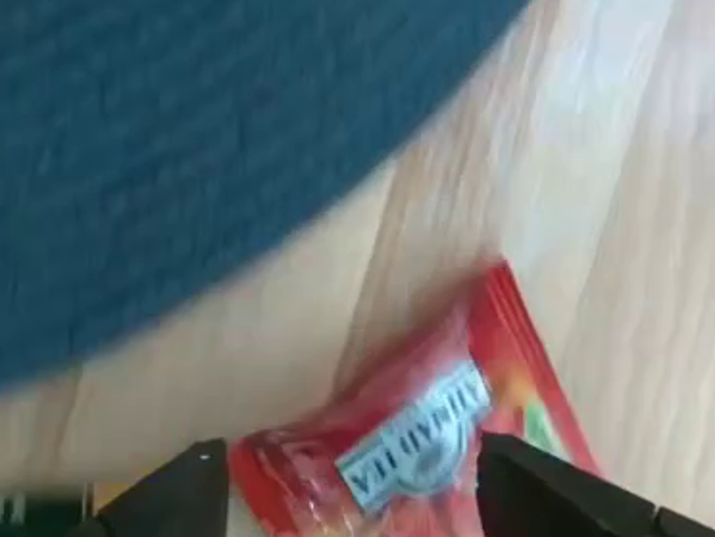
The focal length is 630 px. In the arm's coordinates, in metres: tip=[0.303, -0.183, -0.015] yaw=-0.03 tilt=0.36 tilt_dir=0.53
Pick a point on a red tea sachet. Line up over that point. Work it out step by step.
Red tea sachet: pixel (408, 470)
Spot straight below the gripper: (345, 452)
Offset right in the picture ≈ 0.006 m
Offset up in the picture ≈ 0.000 m
Picture right, in the arm's axes = (cos(yaw), sin(yaw)) = (cos(-0.03), sin(-0.03)) = (1.000, -0.030)
Picture up, in the arm's axes = (-sin(yaw), cos(yaw)) = (0.030, 1.000)
Move = offset right × picture right + offset up × picture up = 0.006 × (1.000, -0.030) + 0.000 × (0.030, 1.000) = (0.006, 0.000) m
Goal = tip + move = (0.303, -0.183) + (0.006, 0.000) = (0.309, -0.183) m
Distance to move = √(0.006² + 0.000²) = 0.006 m
Already lined up (within 0.02 m)? 0.006 < 0.02, so yes
